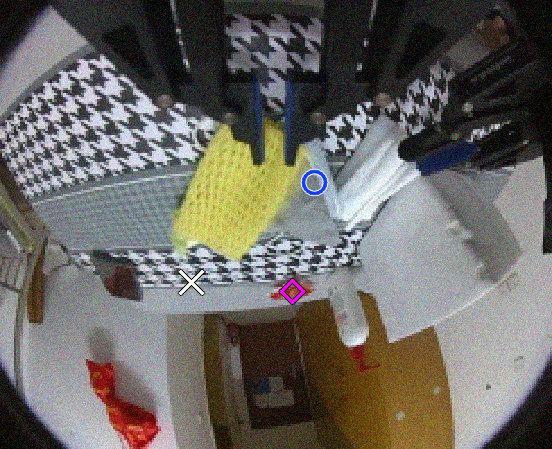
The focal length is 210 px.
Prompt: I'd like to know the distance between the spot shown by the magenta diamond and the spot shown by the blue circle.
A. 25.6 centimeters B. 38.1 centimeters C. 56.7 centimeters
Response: A

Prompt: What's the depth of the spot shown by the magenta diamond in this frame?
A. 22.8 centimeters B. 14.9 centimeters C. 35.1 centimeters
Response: C

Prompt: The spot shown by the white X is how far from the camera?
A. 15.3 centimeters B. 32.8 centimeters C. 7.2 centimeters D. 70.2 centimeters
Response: B

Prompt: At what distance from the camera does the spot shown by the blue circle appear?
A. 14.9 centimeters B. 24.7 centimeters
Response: A

